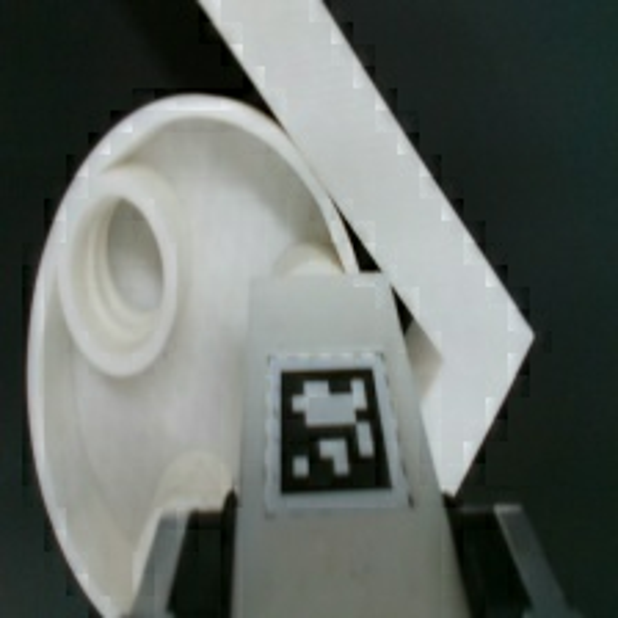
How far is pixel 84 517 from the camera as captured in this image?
0.141m

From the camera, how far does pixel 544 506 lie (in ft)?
0.569

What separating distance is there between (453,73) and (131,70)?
0.106m

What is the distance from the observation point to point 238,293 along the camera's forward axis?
147mm

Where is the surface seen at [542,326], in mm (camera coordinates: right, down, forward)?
(85, 5, 162)

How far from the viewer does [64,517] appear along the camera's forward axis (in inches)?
5.30

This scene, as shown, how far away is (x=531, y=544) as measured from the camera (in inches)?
2.80

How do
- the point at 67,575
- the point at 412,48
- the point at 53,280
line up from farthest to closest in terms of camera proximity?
the point at 67,575 > the point at 412,48 > the point at 53,280

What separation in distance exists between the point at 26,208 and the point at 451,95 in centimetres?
14.5

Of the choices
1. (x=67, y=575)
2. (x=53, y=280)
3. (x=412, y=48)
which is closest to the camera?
(x=53, y=280)

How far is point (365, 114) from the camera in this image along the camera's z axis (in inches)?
4.67

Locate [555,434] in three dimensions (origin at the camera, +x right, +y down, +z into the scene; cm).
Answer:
(9.4, 2.8, 16.9)

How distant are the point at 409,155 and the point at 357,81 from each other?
19 mm

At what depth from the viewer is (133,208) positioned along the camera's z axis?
0.141 m

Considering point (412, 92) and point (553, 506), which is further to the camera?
point (553, 506)

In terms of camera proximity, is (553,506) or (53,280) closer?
(53,280)

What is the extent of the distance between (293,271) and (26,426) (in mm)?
105

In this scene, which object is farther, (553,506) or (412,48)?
(553,506)

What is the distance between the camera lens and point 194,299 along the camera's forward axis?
14.7 cm

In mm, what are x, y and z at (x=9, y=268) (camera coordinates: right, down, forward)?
(-104, -7, 150)

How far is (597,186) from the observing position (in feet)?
0.509

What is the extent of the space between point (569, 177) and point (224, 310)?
0.405 feet
